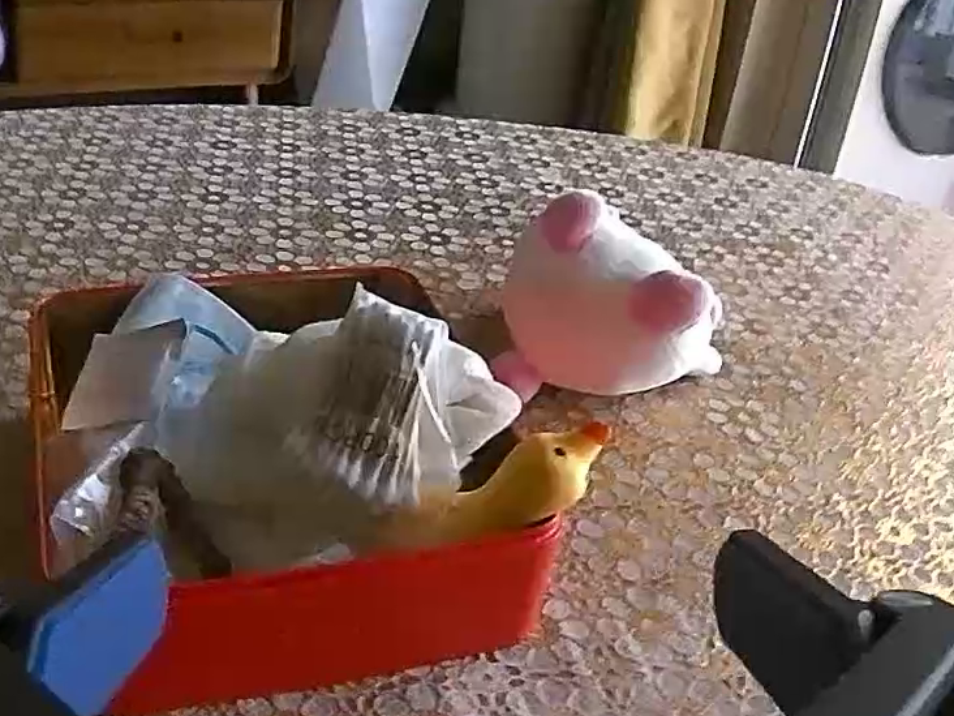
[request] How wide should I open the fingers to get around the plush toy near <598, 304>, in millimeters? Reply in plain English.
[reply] Width-wise, the plush toy near <598, 304> comes in at 106 mm.
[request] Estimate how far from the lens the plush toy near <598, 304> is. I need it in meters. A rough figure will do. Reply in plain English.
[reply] From the lens, the plush toy near <598, 304> is about 0.47 m away.
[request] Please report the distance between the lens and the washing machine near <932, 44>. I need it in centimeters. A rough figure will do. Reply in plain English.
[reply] Measured from the camera, the washing machine near <932, 44> is 191 cm away.
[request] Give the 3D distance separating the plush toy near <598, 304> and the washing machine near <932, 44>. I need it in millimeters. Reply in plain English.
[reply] The segment joining the plush toy near <598, 304> and the washing machine near <932, 44> has a length of 1850 mm.
